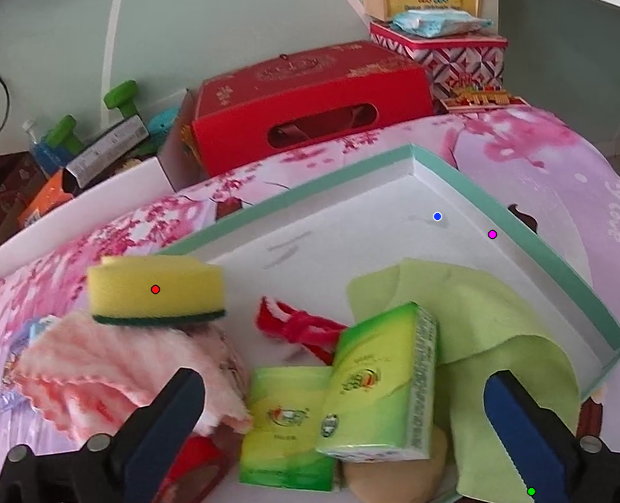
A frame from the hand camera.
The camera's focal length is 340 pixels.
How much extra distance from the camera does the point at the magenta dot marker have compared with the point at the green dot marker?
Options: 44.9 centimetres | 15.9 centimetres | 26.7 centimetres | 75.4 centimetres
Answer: 15.9 centimetres
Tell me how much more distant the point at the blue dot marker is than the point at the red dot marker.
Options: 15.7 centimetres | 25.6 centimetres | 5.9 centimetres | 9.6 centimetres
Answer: 9.6 centimetres
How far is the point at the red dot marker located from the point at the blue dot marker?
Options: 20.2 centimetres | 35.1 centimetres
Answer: 20.2 centimetres
